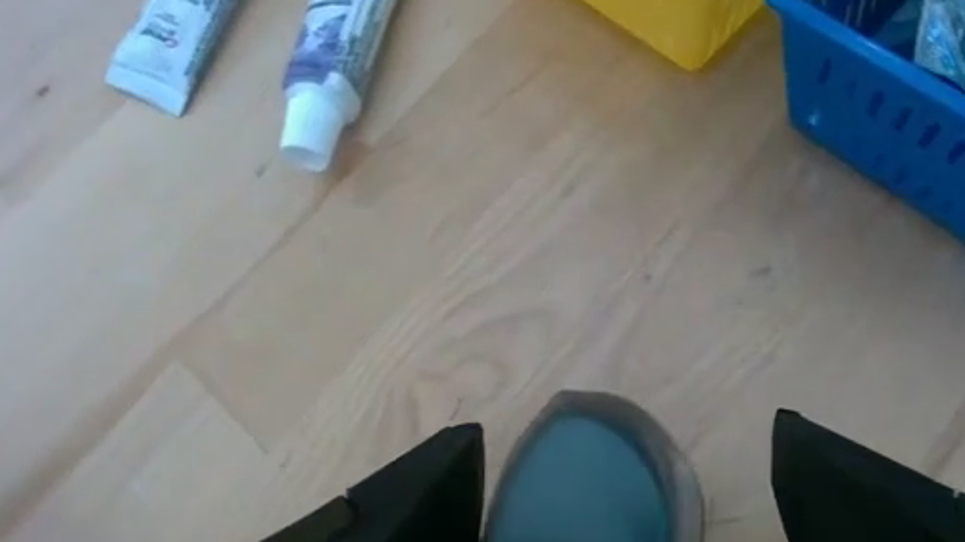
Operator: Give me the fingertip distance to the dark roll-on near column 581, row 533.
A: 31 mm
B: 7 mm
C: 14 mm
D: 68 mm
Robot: A
